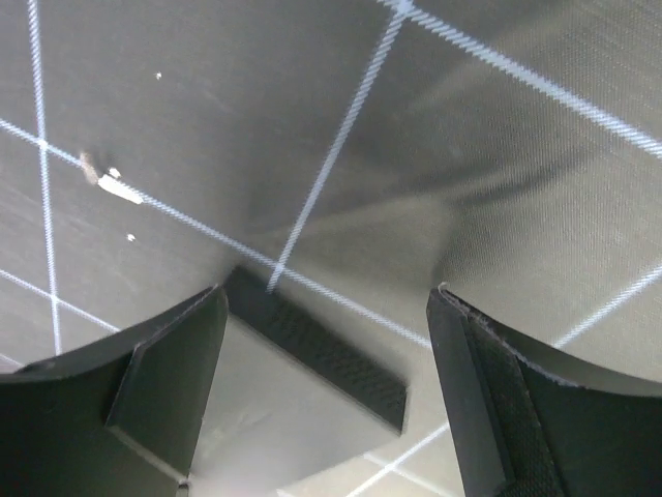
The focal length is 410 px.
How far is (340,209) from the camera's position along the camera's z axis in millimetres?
145

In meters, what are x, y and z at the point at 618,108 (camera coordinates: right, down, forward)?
(0.075, -0.037, 0.105)

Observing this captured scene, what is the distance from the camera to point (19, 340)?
0.879 ft

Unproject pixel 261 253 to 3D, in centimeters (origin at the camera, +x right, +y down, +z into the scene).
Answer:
(-2.9, 0.2, 16.7)

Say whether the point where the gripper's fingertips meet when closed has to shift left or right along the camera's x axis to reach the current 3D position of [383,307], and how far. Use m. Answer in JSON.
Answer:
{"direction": "right", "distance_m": 0.024}

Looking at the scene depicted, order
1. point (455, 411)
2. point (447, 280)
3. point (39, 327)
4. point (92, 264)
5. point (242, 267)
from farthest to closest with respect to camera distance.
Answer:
point (39, 327) > point (92, 264) > point (242, 267) > point (447, 280) > point (455, 411)

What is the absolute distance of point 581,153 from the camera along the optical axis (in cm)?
11.3

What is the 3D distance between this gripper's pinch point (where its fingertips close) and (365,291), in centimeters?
2.2

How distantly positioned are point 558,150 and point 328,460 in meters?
0.169

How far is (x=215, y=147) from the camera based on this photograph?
143 millimetres

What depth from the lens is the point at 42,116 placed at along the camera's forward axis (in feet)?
0.511

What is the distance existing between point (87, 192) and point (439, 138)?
0.482 feet

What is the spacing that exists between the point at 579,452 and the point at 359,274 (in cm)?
10.5

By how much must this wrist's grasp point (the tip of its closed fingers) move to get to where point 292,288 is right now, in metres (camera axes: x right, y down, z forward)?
(-0.014, -0.001, 0.024)

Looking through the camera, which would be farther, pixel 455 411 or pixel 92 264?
pixel 92 264

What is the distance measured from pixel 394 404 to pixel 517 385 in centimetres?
10.9

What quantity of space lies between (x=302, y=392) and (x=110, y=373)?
0.109 meters

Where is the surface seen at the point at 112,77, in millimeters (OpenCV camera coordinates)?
(-76, -59, 138)

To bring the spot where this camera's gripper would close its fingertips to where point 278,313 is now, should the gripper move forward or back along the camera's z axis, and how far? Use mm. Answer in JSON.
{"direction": "forward", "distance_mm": 23}

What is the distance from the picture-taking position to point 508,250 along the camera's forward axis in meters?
0.137

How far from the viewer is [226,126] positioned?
0.452 feet

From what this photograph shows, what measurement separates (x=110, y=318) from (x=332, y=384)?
13.9cm

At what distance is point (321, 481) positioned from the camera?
0.273m

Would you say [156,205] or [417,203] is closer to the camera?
[417,203]

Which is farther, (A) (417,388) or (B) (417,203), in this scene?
(A) (417,388)

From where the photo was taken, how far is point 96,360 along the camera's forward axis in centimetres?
7.7

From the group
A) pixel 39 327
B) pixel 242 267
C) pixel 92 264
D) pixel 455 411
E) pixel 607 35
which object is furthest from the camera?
pixel 39 327
